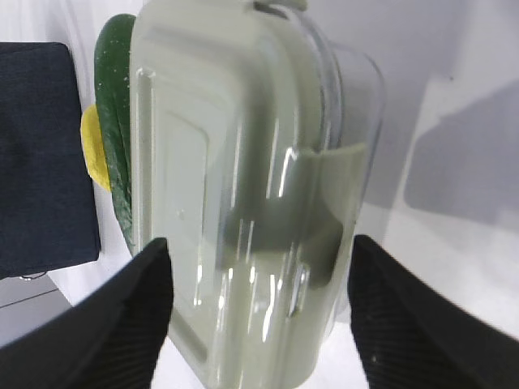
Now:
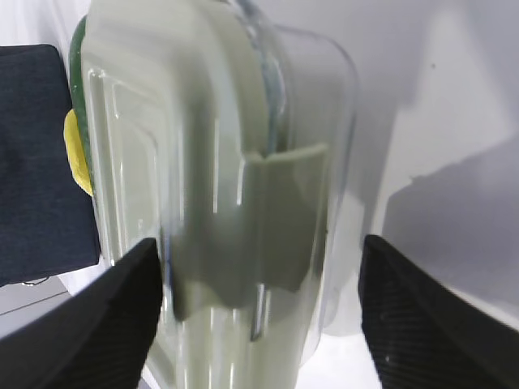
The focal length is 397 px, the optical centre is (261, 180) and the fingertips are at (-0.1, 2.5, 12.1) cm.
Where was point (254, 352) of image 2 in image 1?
[288, 326]
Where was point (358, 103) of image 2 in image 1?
[384, 110]
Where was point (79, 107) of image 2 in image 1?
[101, 104]
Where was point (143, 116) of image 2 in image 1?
[195, 113]
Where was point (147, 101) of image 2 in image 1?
[203, 101]
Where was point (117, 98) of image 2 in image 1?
[166, 94]
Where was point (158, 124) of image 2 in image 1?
[213, 121]
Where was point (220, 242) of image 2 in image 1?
[269, 222]
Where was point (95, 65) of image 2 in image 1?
[145, 65]
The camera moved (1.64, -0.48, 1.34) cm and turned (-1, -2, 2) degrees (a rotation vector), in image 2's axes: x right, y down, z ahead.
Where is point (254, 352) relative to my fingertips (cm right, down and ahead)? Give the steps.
In image 1: (288, 326)
Lens distortion: small
Without the rotation = (288, 326) rotated by (1, 2, -2) degrees = (307, 317)
Disparity in x = 307 - 254 = 53 px
Pixels from centre = 307 - 261 = 46 px
Depth = (focal length * move right - pixels from centre * move ahead) / disparity = (397 * 1.64 - 46 * 1.34) / 53 = (651.08 - 61.64) / 53 = 589.44 / 53 = 11.1 cm
Right of the camera = (x - centre x) * depth / focal length = (254 - 261) * 11.1 / 397 = -0.2 cm
Down from the camera = (y - centre y) * depth / focal length = (352 - 180) * 11.1 / 397 = 4.8 cm
From the fingertips = (right, down, depth) - fingertips = (-0.2, 4.8, 11.1) - (-0.1, 2.5, 12.1) = (-0.1, 2.3, -1.0) cm
Would closing now pinch that exact spot? maybe
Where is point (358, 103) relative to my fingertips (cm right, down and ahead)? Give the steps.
In image 1: (384, 110)
Lens distortion: small
Without the rotation = (384, 110) rotated by (1, 2, -2) degrees = (397, 97)
Disparity in x = 397 - 358 = 39 px
Pixels from centre = 397 - 261 = 136 px
Depth = (focal length * move right - pixels from centre * move ahead) / disparity = (397 * 1.64 - 136 * 1.34) / 39 = (651.08 - 182.24) / 39 = 468.84 / 39 = 12.0 cm
Right of the camera = (x - centre x) * depth / focal length = (358 - 261) * 12.0 / 397 = 2.9 cm
Down from the camera = (y - centre y) * depth / focal length = (103 - 180) * 12.0 / 397 = -2.3 cm
From the fingertips = (right, down, depth) - fingertips = (2.9, -2.3, 12.0) - (-0.1, 2.5, 12.1) = (3.0, -4.8, -0.1) cm
Would closing now pinch that exact spot? no
